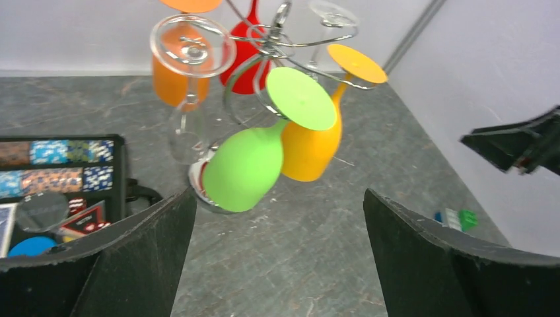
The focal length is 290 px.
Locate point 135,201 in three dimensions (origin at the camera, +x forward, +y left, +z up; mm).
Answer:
(457, 240, -68)

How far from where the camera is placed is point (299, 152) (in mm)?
368

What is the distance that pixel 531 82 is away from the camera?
0.681 meters

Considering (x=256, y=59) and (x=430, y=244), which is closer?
(x=430, y=244)

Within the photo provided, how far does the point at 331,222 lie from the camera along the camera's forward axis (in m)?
0.595

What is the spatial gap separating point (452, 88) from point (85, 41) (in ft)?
3.113

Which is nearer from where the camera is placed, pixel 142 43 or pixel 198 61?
pixel 198 61

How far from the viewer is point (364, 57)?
0.340 m

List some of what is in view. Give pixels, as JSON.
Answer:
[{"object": "lime-green wine glass", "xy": [244, 168]}, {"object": "chrome wire rack", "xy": [263, 49]}]

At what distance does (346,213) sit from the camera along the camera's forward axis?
620 mm

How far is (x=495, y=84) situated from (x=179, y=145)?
811 millimetres

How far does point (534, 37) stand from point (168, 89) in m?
0.821

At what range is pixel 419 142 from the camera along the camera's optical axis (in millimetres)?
856

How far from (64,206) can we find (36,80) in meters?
0.325

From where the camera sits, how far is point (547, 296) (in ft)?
0.164

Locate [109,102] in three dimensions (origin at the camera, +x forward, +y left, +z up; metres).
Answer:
(0.580, 0.358, 0.116)

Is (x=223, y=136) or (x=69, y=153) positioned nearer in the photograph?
(x=69, y=153)

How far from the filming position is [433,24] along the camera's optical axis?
869mm
